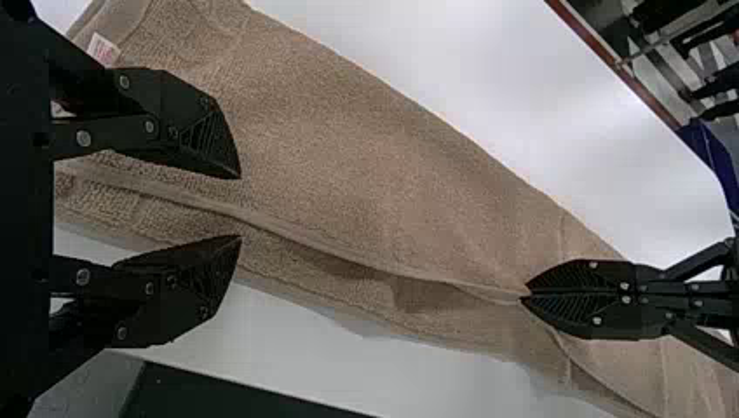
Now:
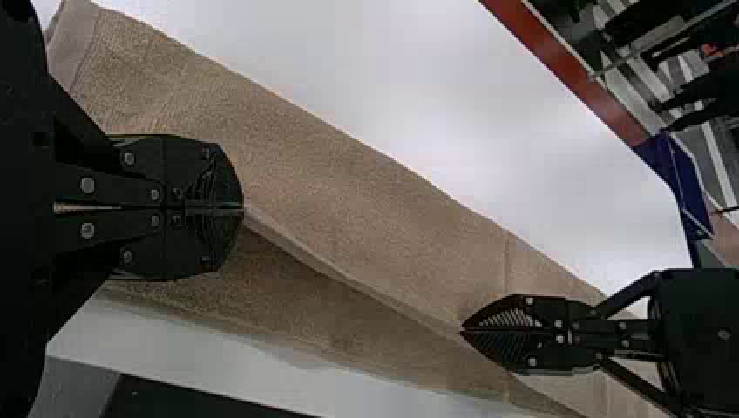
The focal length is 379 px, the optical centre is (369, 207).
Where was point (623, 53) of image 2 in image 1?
[651, 39]
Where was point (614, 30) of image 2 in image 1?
[642, 15]
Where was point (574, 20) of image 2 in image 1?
[600, 5]
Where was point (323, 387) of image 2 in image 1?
[385, 357]
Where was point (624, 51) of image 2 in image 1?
[653, 37]
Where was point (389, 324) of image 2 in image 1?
[451, 294]
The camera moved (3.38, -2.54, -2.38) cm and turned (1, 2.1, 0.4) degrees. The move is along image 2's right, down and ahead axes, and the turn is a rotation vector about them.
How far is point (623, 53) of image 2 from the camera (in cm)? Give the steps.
Match in image 1: (651, 39)
Lens distortion: small
Without the rotation = (651, 39) rotated by (-1, -2.1, -0.4) degrees = (627, 49)
Parallax in x = 627 - 623 = 4 px, too small to triangulate
Estimated depth ~ 418.7 cm
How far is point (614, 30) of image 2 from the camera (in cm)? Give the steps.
Match in image 1: (642, 15)
Lens distortion: small
Without the rotation = (642, 15) rotated by (-1, -2.1, -0.4) degrees = (618, 26)
Parallax in x = 618 - 614 = 4 px, too small to triangulate
Estimated depth ~ 413.0 cm
